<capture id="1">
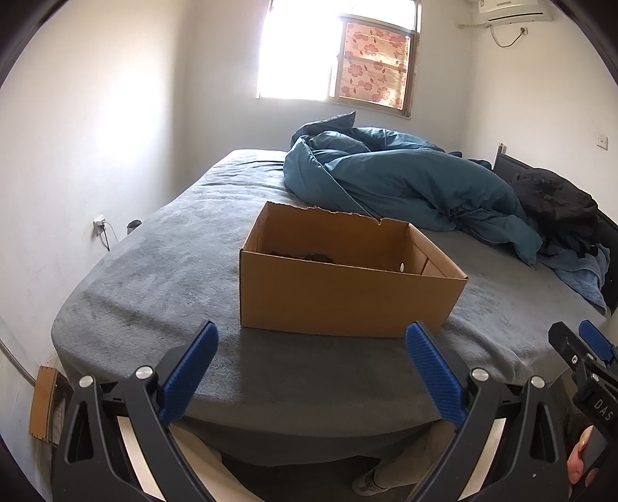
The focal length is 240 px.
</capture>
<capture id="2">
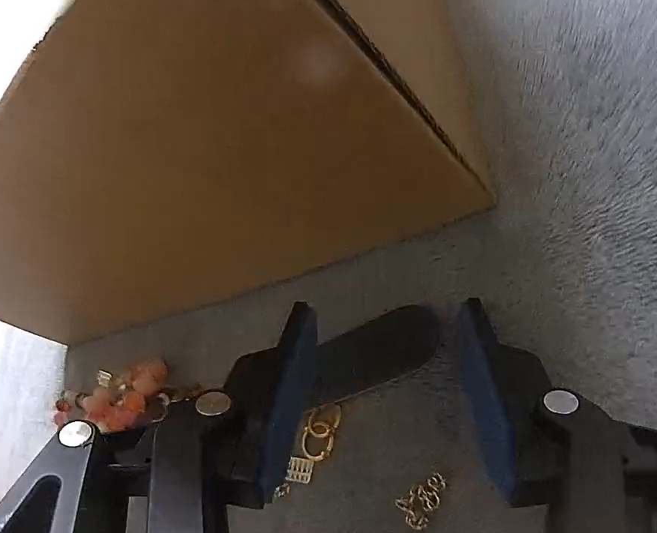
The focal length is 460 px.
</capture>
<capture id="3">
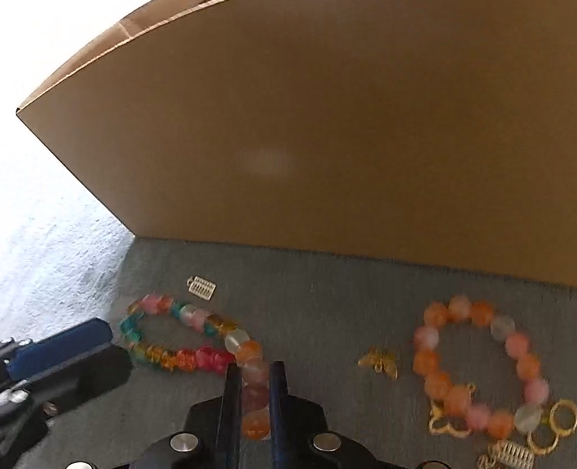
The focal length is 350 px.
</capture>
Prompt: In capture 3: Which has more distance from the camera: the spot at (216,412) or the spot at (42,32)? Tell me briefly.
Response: the spot at (42,32)

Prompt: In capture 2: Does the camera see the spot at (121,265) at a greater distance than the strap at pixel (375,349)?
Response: yes

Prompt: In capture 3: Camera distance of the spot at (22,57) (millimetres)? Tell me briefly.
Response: Around 822 millimetres.

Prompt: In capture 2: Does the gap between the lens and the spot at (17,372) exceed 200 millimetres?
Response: yes

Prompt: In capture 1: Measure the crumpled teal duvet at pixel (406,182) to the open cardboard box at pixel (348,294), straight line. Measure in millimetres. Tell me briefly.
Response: Somewhere around 592 millimetres.

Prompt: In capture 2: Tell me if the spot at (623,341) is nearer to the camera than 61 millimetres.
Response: no

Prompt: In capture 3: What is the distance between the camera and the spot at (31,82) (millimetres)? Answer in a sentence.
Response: Its depth is about 869 millimetres.

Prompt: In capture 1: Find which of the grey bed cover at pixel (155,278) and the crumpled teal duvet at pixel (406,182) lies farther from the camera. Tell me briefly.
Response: the crumpled teal duvet

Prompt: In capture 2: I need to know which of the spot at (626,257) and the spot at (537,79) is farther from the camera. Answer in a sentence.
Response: The spot at (537,79), it's more distant.

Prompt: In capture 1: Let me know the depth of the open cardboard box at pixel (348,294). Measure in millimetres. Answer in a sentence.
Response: The depth is 272 millimetres.

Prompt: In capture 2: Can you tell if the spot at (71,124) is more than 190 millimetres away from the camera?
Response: no

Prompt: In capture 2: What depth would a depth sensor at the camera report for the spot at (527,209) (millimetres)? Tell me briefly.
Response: Roughly 105 millimetres.

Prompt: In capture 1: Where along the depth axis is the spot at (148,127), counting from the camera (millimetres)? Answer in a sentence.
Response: The spot at (148,127) sits about 1233 millimetres away.

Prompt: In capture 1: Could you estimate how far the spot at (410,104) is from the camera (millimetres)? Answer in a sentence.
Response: It's 1729 millimetres away.

